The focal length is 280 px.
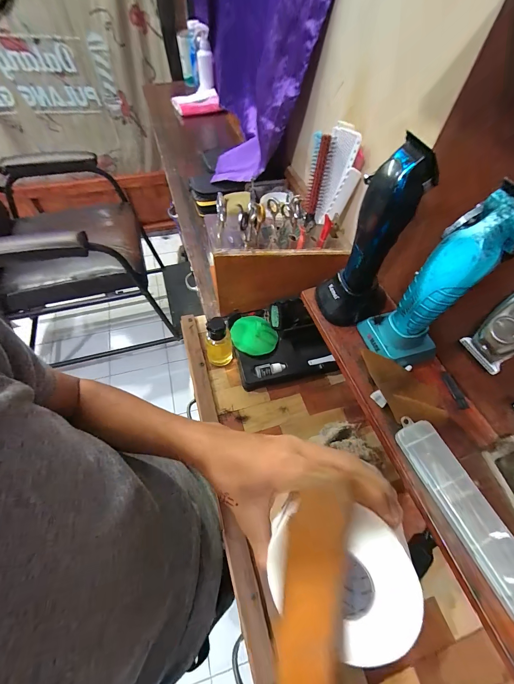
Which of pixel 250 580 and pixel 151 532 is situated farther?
pixel 250 580

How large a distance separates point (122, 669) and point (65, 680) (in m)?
0.07

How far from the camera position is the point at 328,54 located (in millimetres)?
432

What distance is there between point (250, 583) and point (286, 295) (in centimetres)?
39.7

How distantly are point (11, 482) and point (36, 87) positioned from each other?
2302 millimetres

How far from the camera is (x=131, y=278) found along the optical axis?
105.6 centimetres

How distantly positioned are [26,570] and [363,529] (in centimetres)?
19.2

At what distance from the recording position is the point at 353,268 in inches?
13.09

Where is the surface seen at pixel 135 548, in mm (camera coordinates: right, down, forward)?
(-101, 172, 234)

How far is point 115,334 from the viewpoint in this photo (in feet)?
5.48

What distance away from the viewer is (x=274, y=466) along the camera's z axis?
0.21 metres

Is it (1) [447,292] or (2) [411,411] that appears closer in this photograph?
(1) [447,292]

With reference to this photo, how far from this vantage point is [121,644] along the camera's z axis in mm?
204

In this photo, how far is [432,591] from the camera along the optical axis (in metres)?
0.32

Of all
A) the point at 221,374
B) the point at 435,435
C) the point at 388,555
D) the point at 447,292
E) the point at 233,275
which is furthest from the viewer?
the point at 221,374

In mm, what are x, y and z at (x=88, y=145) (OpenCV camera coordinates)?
(-1038, -1212, 1731)

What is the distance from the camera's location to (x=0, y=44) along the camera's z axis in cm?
146.8

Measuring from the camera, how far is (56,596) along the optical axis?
16.3 centimetres

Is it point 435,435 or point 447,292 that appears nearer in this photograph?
point 447,292

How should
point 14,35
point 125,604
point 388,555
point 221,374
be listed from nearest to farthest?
1. point 388,555
2. point 125,604
3. point 221,374
4. point 14,35

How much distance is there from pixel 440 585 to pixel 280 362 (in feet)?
1.07

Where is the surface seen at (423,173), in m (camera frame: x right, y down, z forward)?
(0.142, -0.144, 0.242)

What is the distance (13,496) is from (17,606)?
0.05 meters
